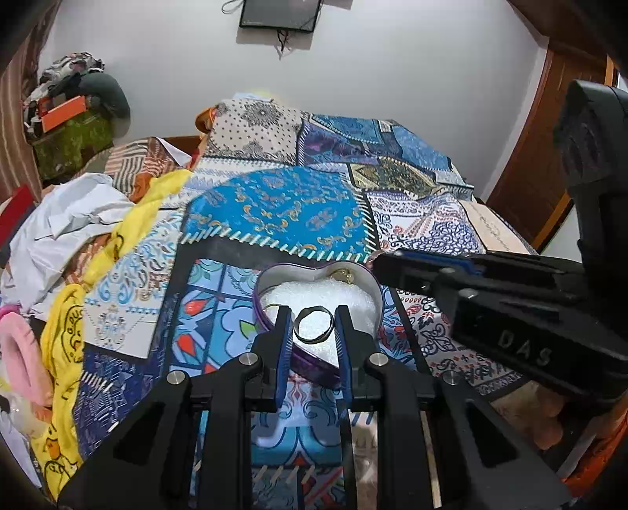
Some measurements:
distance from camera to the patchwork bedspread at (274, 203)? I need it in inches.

It's 11.5 in away.

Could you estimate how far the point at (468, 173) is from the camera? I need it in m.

The camera is 1.764 m from the point at (468, 173).

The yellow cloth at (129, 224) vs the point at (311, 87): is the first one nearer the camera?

yes

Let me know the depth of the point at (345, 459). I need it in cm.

Close to 10.9 cm.

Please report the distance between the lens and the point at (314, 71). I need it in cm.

Roughly 111.2 cm.

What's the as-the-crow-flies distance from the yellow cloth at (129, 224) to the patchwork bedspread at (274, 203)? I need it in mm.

Around 237 mm.

